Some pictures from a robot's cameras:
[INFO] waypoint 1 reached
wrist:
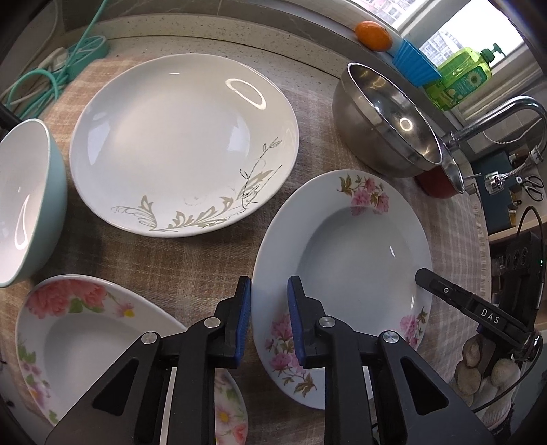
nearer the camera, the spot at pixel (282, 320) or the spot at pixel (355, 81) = The spot at pixel (282, 320).
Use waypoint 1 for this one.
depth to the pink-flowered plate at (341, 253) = 15.9 centimetres.
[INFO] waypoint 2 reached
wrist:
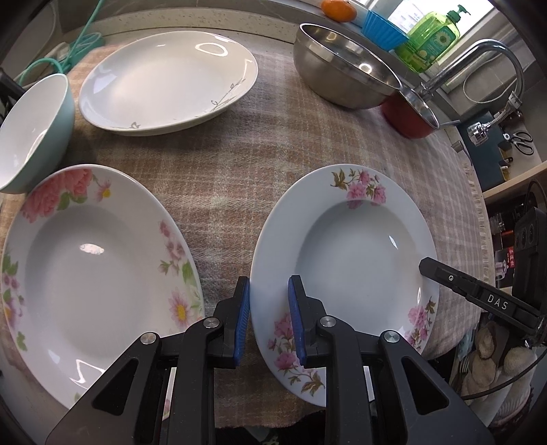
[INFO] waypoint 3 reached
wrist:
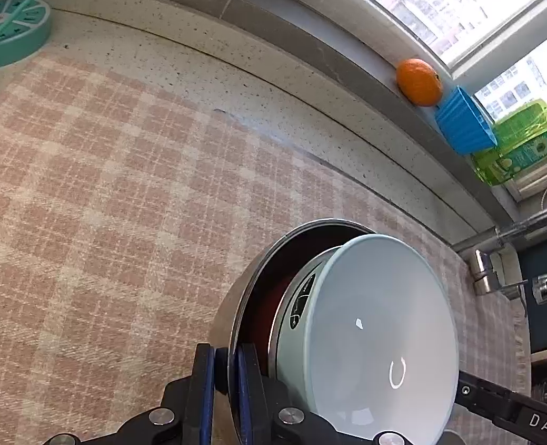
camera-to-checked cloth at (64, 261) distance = 15.2 centimetres.
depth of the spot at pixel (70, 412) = 12.1 centimetres.
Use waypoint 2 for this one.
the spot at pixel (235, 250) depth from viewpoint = 14.7 centimetres.
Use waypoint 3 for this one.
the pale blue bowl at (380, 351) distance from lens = 14.9 centimetres.
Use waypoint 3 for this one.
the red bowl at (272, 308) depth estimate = 13.3 centimetres.
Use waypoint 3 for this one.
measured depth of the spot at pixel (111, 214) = 18.1 centimetres.
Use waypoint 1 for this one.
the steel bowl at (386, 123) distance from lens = 13.4 centimetres.
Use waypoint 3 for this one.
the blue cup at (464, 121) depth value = 41.6 centimetres.
